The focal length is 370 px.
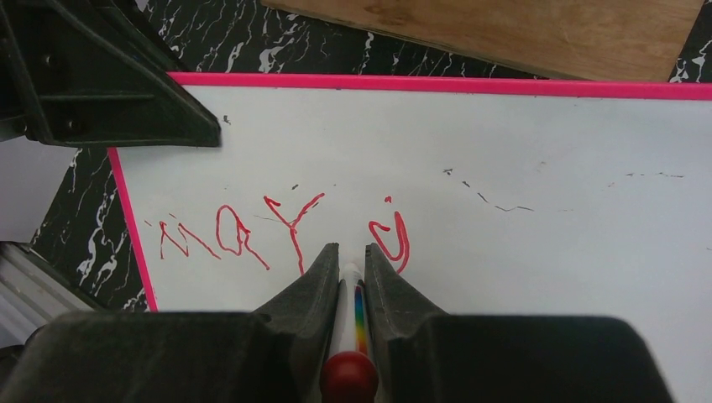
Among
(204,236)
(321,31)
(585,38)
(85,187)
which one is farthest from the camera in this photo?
(85,187)

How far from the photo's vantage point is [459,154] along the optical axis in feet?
0.52

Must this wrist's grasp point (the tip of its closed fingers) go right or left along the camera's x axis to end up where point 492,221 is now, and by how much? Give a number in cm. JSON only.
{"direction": "right", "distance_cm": 6.9}

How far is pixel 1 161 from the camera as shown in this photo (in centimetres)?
49.5

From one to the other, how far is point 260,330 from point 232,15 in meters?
0.53

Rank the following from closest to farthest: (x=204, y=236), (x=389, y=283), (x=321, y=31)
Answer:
(x=389, y=283) < (x=204, y=236) < (x=321, y=31)

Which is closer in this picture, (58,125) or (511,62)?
(58,125)

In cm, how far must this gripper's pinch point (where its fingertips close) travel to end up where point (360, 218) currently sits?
3.3

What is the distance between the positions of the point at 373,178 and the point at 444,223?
0.04 meters

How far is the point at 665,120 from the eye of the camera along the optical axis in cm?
13.6

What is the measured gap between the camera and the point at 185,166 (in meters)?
0.19

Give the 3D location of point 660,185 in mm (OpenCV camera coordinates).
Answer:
(123, -8, 145)

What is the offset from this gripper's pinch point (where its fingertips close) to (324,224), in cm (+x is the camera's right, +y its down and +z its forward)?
(-0.8, -0.8, 3.5)

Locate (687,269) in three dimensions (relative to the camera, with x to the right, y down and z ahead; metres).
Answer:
(0.140, 0.027, 0.152)

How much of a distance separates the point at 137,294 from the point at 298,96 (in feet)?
1.28

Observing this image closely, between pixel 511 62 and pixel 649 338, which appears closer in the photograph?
pixel 649 338

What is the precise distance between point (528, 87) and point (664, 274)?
3.97 inches

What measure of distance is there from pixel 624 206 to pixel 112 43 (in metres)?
0.23

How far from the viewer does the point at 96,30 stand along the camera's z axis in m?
0.16

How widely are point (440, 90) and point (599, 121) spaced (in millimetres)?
63

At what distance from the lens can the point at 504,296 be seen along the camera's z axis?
17.4 cm

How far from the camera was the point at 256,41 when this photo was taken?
45.5 centimetres

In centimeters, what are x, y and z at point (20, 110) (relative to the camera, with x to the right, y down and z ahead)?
(-15.8, -4.5, 17.0)

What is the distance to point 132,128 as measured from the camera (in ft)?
0.59

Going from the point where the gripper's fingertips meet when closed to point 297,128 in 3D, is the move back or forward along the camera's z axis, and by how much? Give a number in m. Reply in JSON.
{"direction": "forward", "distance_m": 0.022}

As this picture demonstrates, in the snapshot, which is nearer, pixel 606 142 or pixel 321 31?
pixel 606 142

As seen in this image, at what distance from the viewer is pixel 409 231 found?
6.87 inches
